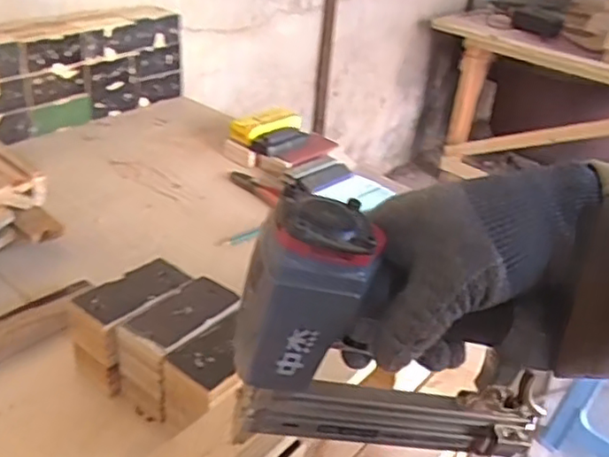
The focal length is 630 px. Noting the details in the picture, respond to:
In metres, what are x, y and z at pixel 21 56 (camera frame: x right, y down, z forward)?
(-0.453, -0.276, 1.011)

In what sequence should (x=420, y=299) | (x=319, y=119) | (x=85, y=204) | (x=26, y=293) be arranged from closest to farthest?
(x=420, y=299) < (x=26, y=293) < (x=85, y=204) < (x=319, y=119)

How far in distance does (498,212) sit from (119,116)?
0.978 meters

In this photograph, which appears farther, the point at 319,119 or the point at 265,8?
the point at 319,119

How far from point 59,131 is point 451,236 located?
0.964 metres

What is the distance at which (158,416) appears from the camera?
61.3cm

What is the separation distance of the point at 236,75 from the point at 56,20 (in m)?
0.516

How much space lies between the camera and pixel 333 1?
1594 millimetres

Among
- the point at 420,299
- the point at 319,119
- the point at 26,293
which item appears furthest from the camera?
the point at 319,119

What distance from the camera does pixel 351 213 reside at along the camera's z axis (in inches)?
13.41

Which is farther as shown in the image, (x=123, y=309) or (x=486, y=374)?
(x=123, y=309)

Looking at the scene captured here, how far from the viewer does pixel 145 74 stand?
1213 mm

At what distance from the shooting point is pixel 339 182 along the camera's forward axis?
1.036 meters

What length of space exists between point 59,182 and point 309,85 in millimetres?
887

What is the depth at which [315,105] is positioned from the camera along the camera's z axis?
1.759 m

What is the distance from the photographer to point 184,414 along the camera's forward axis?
0.577 meters

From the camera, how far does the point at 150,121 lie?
1.193 metres

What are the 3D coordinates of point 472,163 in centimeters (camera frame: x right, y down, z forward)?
(55.9, -21.7, 210.6)

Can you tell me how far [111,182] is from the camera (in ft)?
3.279

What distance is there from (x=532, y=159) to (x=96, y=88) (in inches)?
56.44

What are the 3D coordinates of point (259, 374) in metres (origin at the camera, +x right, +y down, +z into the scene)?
(-0.024, 0.079, 0.344)

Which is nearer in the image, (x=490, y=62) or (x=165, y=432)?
(x=165, y=432)

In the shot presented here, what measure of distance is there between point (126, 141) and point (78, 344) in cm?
56.3
